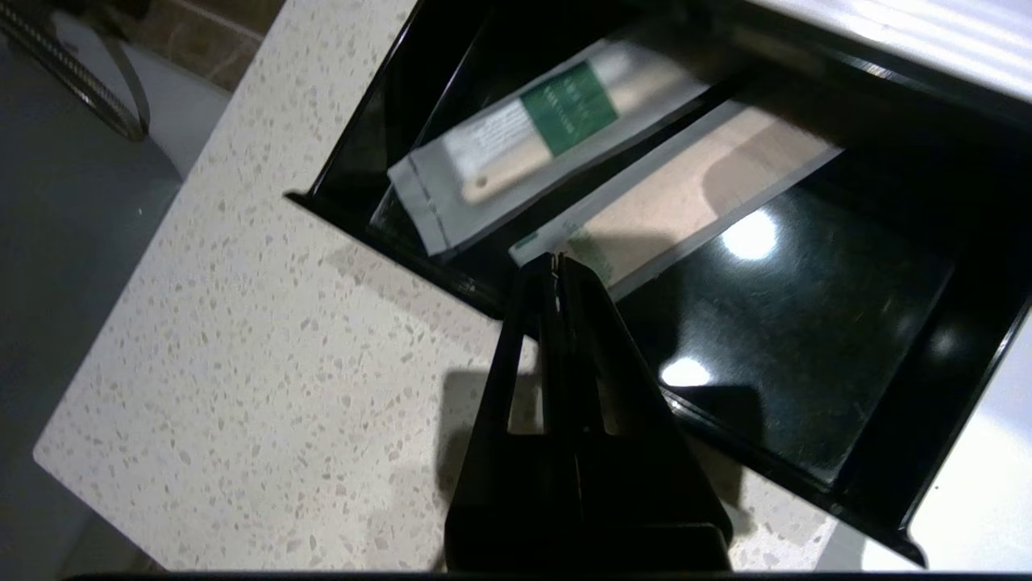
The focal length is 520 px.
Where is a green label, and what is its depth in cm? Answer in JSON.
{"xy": [571, 108], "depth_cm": 18.8}
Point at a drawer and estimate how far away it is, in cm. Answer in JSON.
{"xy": [806, 322], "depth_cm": 18.7}
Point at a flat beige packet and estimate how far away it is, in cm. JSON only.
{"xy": [694, 194], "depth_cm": 18.4}
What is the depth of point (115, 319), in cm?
25.1
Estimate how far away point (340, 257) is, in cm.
23.1
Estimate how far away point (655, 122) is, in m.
0.19
